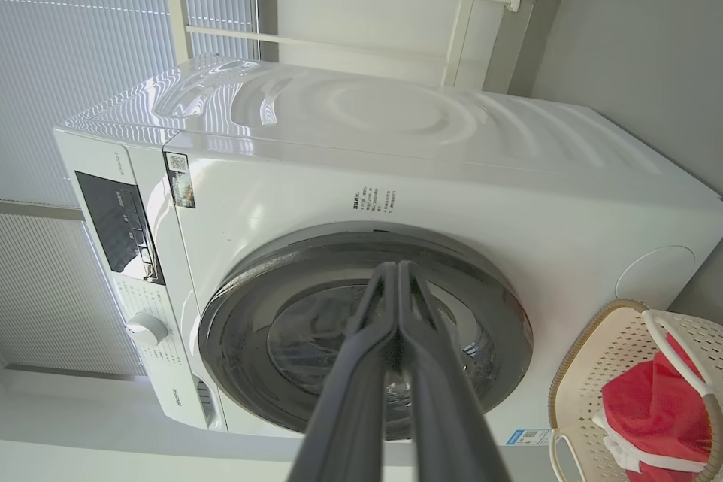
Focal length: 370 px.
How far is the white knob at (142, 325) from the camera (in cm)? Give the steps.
Real size ≈ 4.9 cm
Edges: (133, 316), (159, 342)
Apparent size = √((159 − 133)² + (342 − 316)²) = 37 px
Depth = focal length × real size / apparent size = 370 × 4.9 / 37 = 49.0 cm
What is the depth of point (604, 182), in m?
0.43
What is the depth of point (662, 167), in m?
0.48
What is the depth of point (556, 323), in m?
0.50
